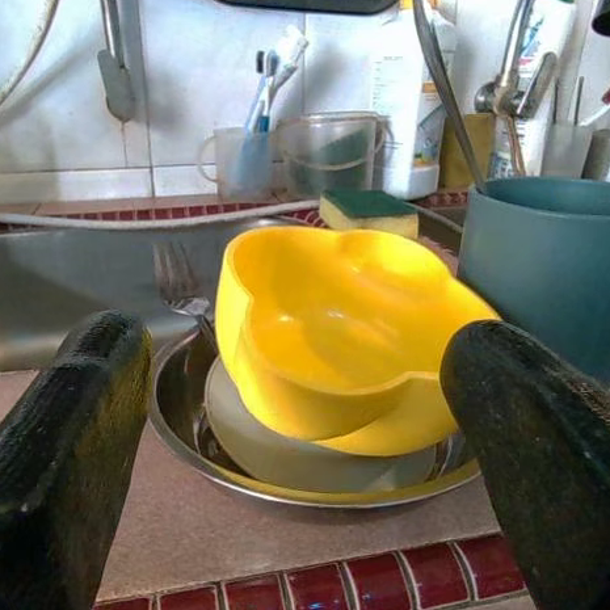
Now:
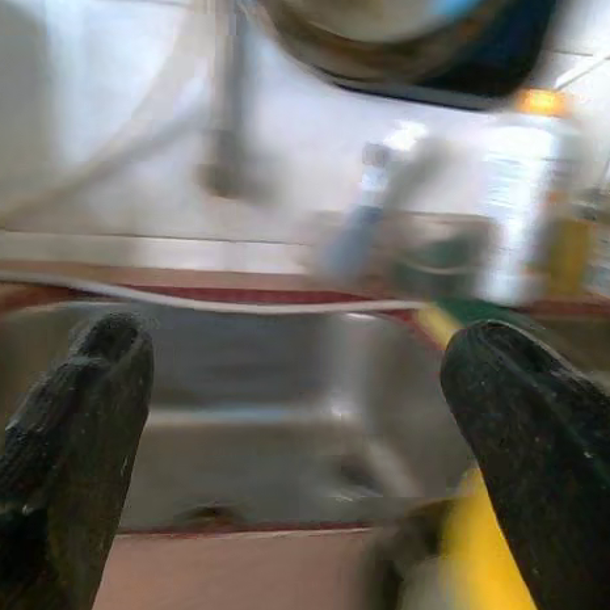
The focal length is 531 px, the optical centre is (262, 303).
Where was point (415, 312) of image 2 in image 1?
[318, 211]
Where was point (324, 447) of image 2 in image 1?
hidden
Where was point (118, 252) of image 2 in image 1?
[39, 188]
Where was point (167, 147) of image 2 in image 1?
[67, 79]
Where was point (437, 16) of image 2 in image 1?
out of view
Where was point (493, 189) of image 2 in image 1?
[380, 86]
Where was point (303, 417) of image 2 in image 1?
hidden
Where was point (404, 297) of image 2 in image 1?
[307, 198]
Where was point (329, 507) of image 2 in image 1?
hidden
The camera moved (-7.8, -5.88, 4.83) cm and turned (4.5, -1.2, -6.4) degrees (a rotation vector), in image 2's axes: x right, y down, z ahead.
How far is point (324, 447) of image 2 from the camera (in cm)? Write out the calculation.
Same point in image 1: hidden, so can't triangulate
Depth ~ 58.1 cm
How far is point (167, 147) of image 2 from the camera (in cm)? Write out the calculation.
Same point in image 1: (67, 79)
Lens distortion: small
With the camera's turn undone = (67, 79) rotated by (-4.5, 1.2, 6.4) degrees = (108, 109)
Shift in x = 108 - 167 = -59 px
Pixels from centre = 108 - 262 = -154 px
Depth = (focal length * move right - pixels from centre * move ahead) / shift = (531 * (-7.8) - (-154) * 4.83) / (-59) = (-4141.8 - (-743.82)) / (-59) = -3397.98 / (-59) = 57.6 cm
